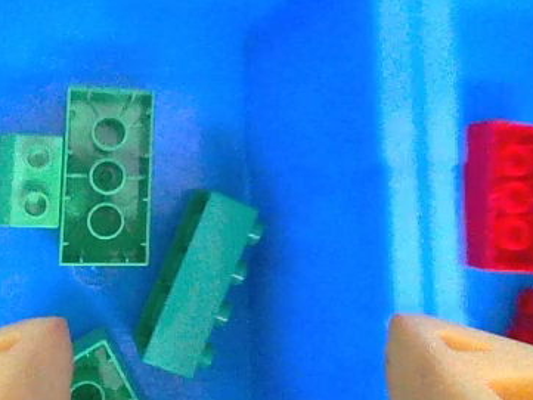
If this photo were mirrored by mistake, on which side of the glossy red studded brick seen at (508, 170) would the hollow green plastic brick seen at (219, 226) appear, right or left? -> Right
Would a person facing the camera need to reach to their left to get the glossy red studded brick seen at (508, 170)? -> Yes
